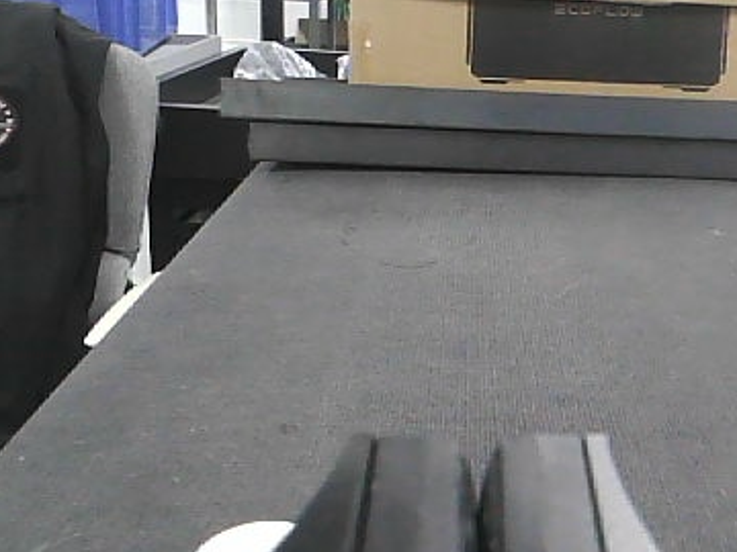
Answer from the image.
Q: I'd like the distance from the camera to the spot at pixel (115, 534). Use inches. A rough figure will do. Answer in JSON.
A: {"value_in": 16}
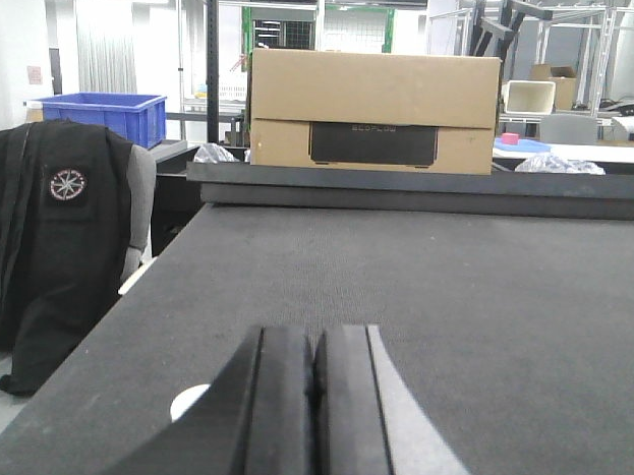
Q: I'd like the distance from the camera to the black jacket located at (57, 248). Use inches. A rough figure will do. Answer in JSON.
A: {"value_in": 41}
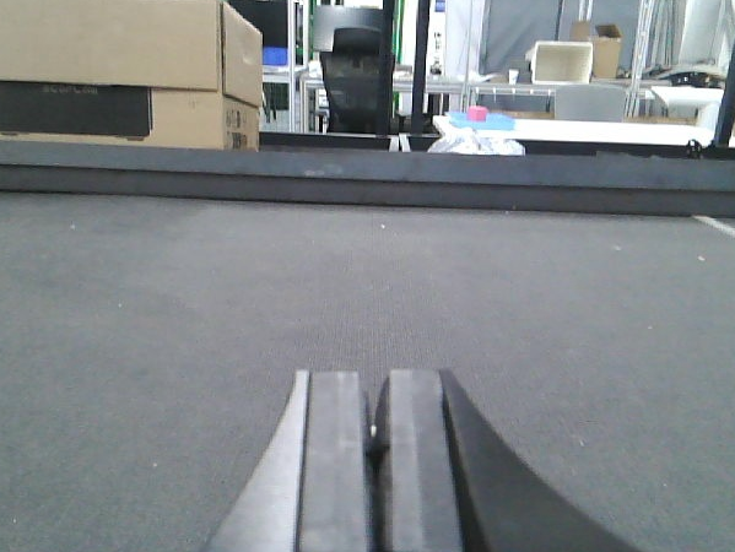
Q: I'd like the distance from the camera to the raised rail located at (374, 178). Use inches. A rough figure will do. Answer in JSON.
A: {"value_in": 36}
